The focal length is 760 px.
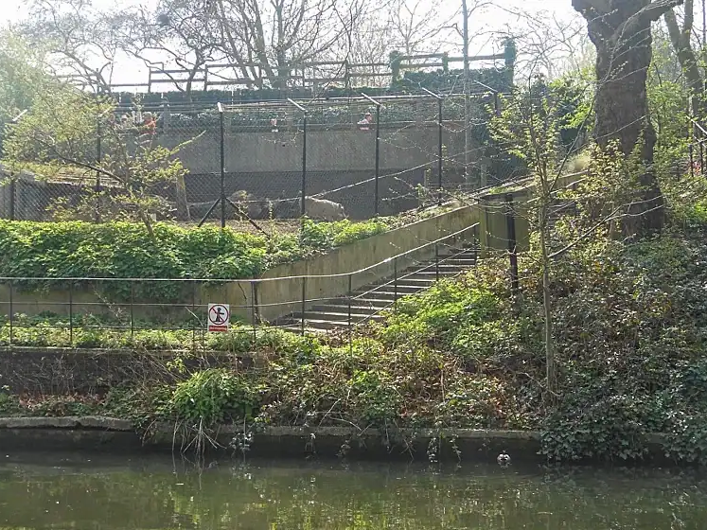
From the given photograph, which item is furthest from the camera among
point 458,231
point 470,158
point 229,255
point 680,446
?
point 470,158

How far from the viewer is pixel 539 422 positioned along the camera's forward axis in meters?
9.67

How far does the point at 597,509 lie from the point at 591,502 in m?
0.24

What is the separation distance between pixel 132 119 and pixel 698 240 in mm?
10866

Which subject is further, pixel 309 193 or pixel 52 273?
pixel 309 193

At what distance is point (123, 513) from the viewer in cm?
785

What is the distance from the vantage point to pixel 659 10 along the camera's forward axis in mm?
13236

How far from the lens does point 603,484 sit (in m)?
8.62

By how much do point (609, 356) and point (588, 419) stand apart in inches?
49.7

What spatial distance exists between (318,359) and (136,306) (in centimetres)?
382

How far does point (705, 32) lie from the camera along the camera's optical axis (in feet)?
67.0

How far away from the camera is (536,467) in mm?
9295

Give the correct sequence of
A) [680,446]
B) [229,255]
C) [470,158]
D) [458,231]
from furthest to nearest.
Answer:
[470,158], [458,231], [229,255], [680,446]

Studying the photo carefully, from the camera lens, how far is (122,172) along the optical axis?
1387cm

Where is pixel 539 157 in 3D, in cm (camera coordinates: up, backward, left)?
(139, -986, -240)

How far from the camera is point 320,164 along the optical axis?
64.6 ft

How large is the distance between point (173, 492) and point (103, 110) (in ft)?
26.8

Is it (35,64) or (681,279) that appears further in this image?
(35,64)

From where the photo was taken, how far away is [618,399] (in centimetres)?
951

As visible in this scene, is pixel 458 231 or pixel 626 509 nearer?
pixel 626 509

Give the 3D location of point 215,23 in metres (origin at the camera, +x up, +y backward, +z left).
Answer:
(8.50, -26.67, 4.86)

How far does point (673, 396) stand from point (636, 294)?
6.23ft

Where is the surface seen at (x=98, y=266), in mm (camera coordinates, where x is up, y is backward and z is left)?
(-24, -13024, 4380)
